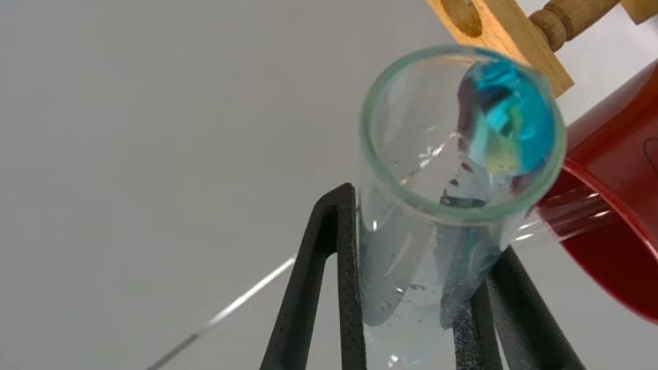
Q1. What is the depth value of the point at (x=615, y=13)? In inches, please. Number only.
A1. 10.7

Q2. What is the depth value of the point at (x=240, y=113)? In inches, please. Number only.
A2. 15.7

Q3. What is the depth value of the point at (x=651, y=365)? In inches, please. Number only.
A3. 15.8

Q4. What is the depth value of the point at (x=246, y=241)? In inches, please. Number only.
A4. 15.7

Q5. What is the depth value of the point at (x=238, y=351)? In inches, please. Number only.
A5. 15.7

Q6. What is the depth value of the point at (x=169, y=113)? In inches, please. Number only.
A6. 15.7

